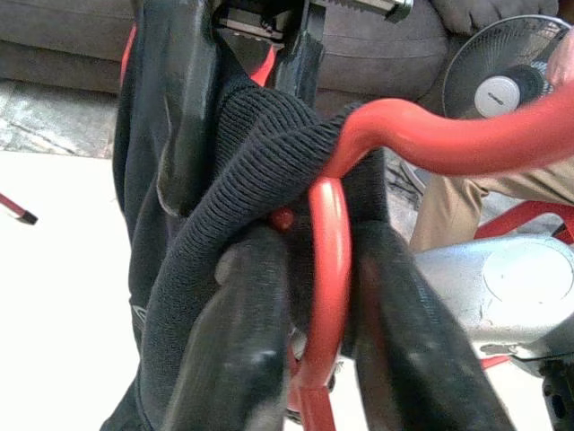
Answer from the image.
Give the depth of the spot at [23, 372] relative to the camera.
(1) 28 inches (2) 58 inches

1

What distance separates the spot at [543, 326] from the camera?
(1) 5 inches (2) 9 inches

2

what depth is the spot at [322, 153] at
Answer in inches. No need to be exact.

3 inches.

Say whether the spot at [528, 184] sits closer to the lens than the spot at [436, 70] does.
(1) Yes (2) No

1

